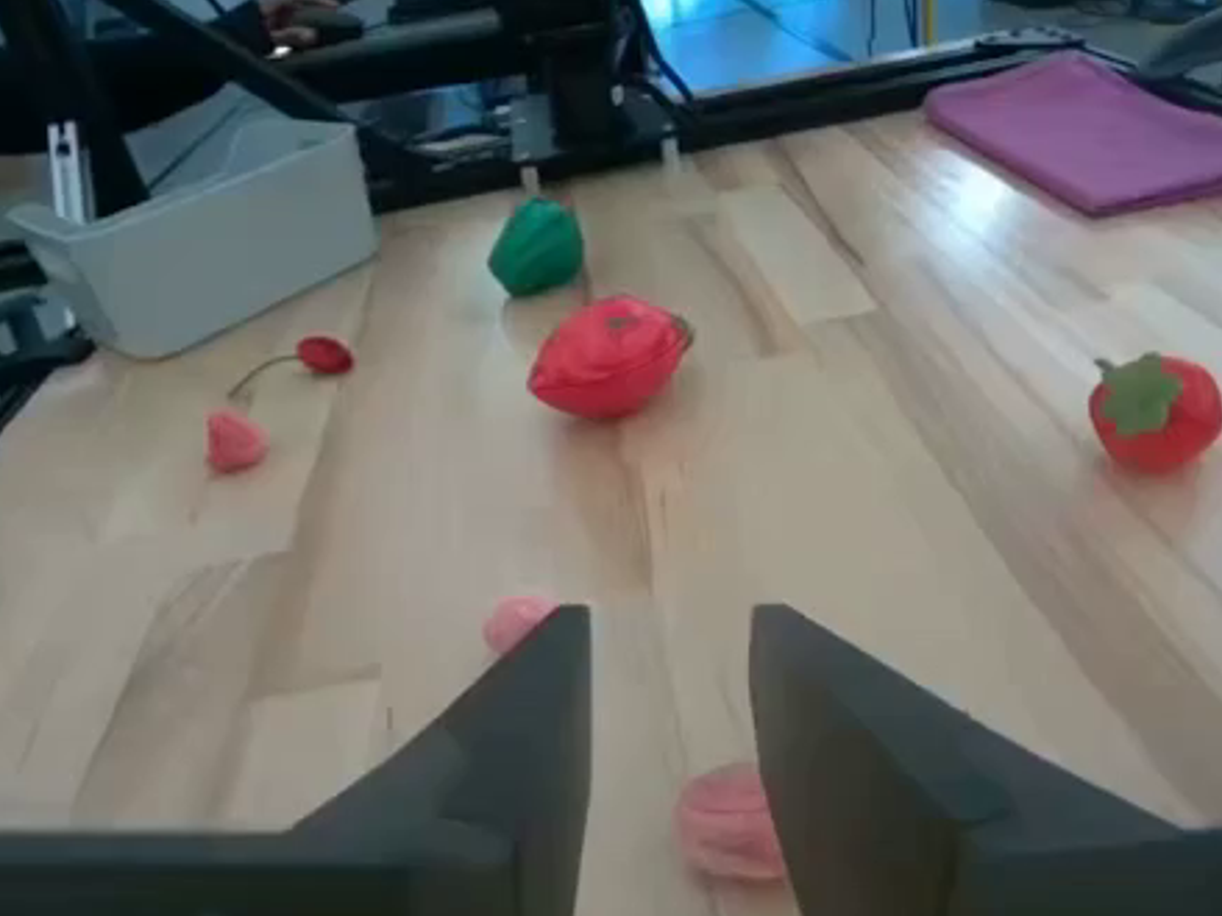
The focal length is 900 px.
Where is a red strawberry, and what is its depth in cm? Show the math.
Position in the image: (1156, 399)
Opposite edges: (1156, 354), (1156, 471)
Apparent size = 471 − 354 = 117 px
Physical size ≈ 3.9 cm
Distance from the camera = focal length × physical size ÷ apparent size = 900 × 3.9 ÷ 117 = 30.0 cm
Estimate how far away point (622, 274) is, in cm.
52.6
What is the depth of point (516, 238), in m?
0.495
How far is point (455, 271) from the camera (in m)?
0.576
